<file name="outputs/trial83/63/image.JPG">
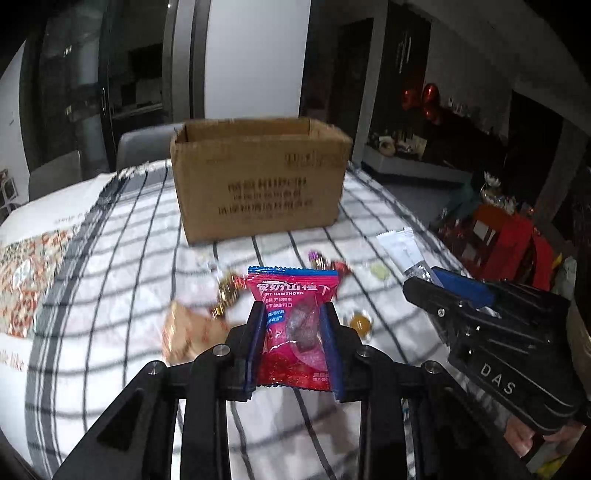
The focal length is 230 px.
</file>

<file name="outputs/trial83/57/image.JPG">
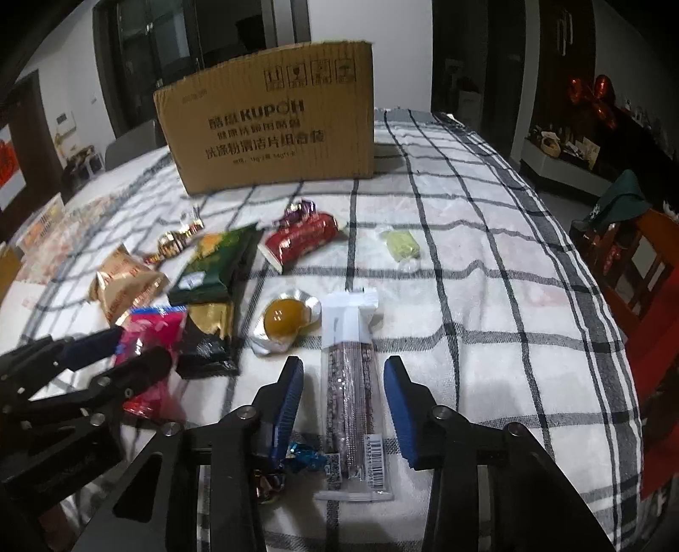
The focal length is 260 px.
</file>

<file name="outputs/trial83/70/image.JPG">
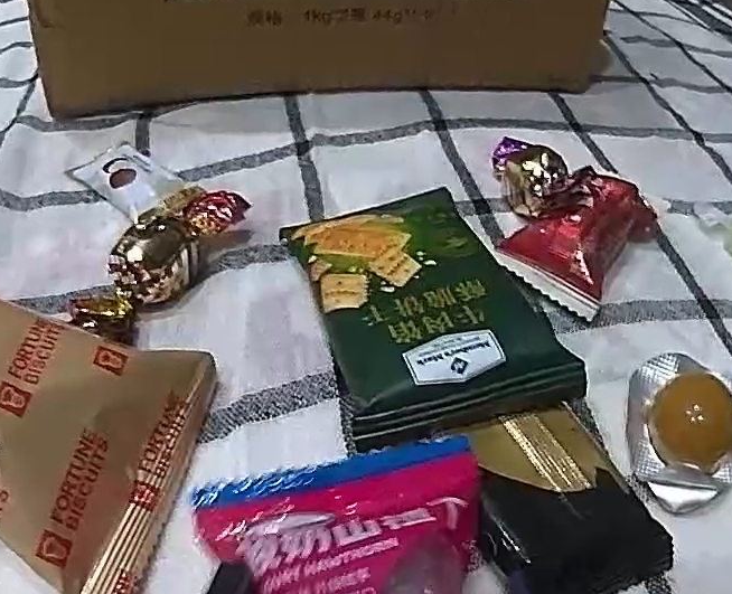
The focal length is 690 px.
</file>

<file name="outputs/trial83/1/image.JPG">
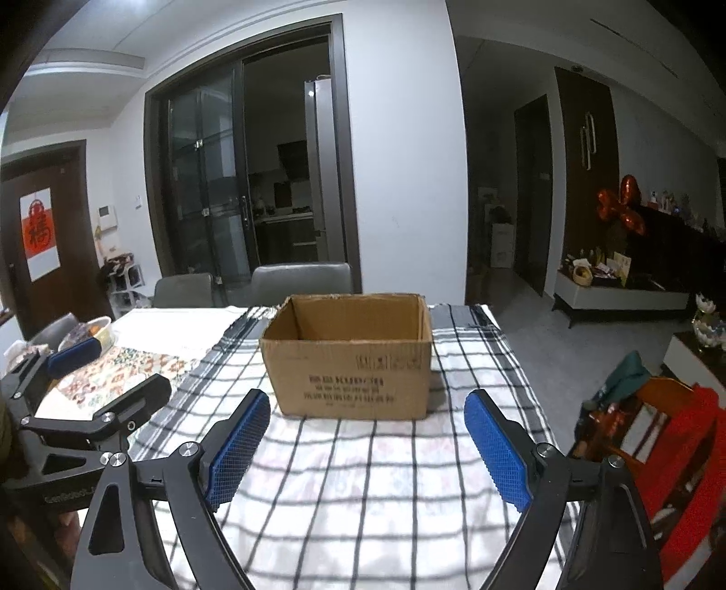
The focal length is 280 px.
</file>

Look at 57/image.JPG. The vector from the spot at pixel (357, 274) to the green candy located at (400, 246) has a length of 3.8 centimeters.
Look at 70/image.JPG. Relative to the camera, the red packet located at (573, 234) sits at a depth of 19.3 centimeters.
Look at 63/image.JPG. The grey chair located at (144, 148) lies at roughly 57.7 centimeters from the camera.
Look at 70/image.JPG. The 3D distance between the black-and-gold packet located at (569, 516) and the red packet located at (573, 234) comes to 8.9 centimeters.
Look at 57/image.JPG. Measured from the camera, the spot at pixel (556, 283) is 15.6 centimeters away.
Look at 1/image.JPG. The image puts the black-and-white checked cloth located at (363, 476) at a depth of 32.3 centimeters.
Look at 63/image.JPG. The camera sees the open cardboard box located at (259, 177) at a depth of 27.1 centimeters.
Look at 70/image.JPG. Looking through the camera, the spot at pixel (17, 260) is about 19.8 centimeters away.
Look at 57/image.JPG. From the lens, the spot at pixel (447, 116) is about 48.5 centimeters away.
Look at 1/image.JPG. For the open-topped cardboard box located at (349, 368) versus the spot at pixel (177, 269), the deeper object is the spot at pixel (177, 269).
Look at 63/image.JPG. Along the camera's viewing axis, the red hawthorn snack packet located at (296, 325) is 11.0 centimeters out.
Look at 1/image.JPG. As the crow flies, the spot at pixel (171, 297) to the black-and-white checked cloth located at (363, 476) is 104.2 centimeters.
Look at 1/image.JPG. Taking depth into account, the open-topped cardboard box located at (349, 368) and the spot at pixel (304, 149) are 376.4 centimeters apart.
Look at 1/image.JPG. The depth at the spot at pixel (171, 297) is 93.9 centimeters.
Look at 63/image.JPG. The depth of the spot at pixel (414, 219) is 42.4 centimeters.
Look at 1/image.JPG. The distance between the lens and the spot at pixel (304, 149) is 324.5 centimeters.
